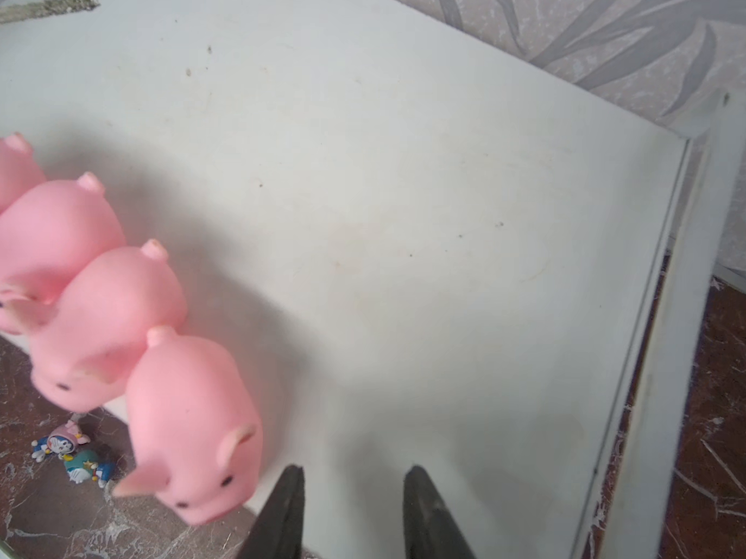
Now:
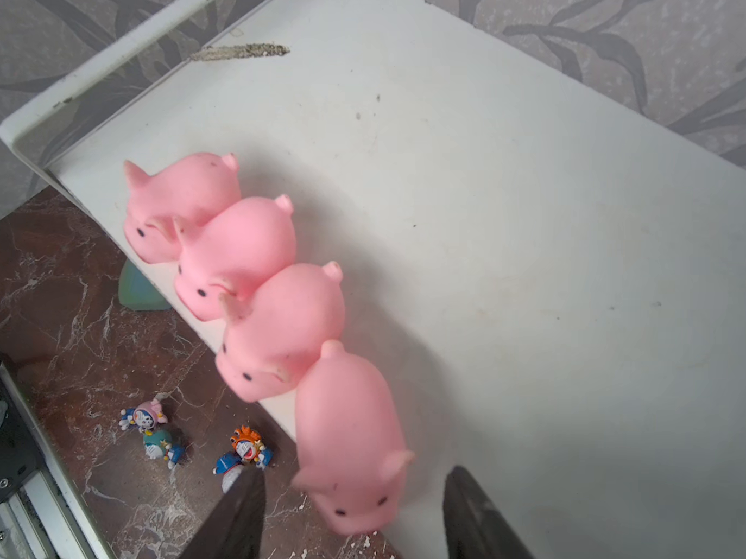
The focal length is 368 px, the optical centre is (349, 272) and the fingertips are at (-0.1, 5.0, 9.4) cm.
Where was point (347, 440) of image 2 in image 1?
[181, 429]
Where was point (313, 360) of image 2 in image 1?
[140, 352]
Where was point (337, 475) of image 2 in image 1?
[170, 468]
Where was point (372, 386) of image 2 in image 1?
[208, 365]
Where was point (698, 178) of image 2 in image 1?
[538, 101]
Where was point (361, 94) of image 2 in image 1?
[190, 48]
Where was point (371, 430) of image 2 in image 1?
[206, 412]
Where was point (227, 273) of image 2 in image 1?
[21, 276]
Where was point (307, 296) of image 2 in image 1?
[122, 284]
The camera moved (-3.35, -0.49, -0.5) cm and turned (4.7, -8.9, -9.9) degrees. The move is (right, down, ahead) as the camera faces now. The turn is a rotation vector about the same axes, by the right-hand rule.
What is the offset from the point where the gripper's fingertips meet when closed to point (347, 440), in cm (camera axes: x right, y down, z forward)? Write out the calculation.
In image 1: (181, 429)
Lens distortion: small
Corrected for the turn = (181, 429) rotated by (-4.7, 8.9, 9.9) degrees = (216, 429)
Parallax in x = 216 - 347 = -131 px
Pixels from centre = 216 - 349 = -133 px
Depth = (focal length * move right - pixels from centre * move ahead) / parallax = (368 * (-3.35) - (-133) * (-0.5)) / (-131) = (-1232.8 - 66.5) / (-131) = -1299.3 / (-131) = 9.9 cm
Right of the camera ~ -0.1 cm
Down from the camera ~ 4.3 cm
Offset = (right, down, depth) - fingertips = (-0.1, 4.3, 9.9) - (-0.1, 5.0, 9.4) = (0.0, -0.7, 0.5) cm
Would the fingertips close on that exact spot? maybe
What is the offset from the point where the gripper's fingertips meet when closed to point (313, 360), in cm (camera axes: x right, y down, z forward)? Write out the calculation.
In image 1: (140, 352)
Lens distortion: small
Corrected for the turn = (140, 352) rotated by (-4.7, 8.9, 9.9) degrees = (195, 346)
Parallax in x = 195 - 313 = -118 px
Pixels from centre = 195 - 349 = -154 px
Depth = (focal length * move right - pixels from centre * move ahead) / parallax = (368 * (-3.35) - (-154) * (-0.5)) / (-118) = (-1232.8 - 77) / (-118) = -1309.8 / (-118) = 11.1 cm
Right of the camera ~ -1.1 cm
Down from the camera ~ 2.5 cm
Offset = (right, down, depth) - fingertips = (-1.1, 2.5, 11.1) - (-0.1, 5.0, 9.4) = (-1.0, -2.5, 1.7) cm
Would the fingertips close on that exact spot? no
